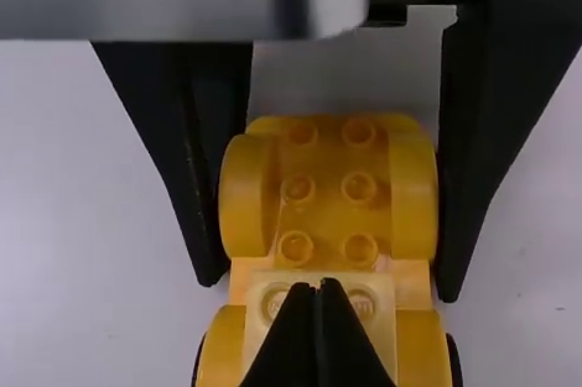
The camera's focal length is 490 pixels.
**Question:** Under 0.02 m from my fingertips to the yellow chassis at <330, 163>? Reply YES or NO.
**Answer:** NO

